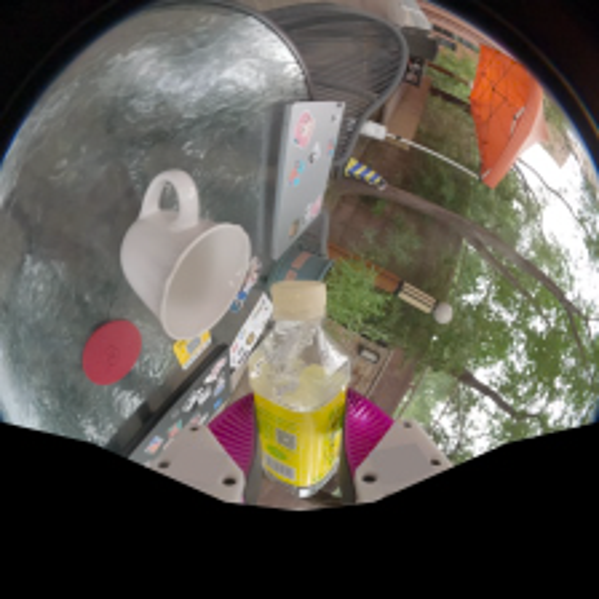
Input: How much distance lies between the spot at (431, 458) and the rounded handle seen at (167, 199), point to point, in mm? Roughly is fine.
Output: 273 mm
